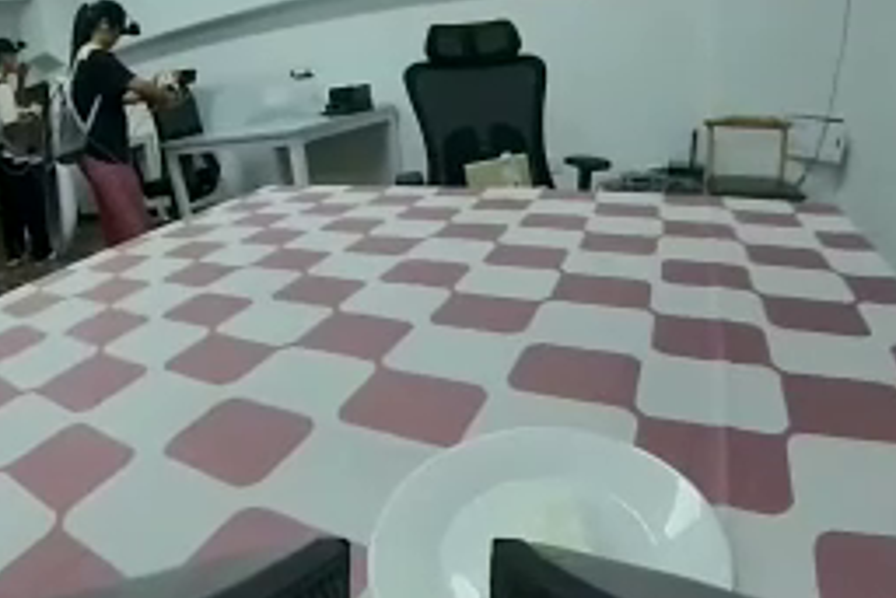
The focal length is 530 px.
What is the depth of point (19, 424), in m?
0.336
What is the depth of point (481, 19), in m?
2.641
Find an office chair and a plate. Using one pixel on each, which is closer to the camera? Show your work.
Office chair: pixel (474, 103), depth ≈ 185.9 cm
Plate: pixel (607, 526), depth ≈ 22.0 cm
Comparison: 22.0 < 185.9
Answer: plate
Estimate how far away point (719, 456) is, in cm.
25.5
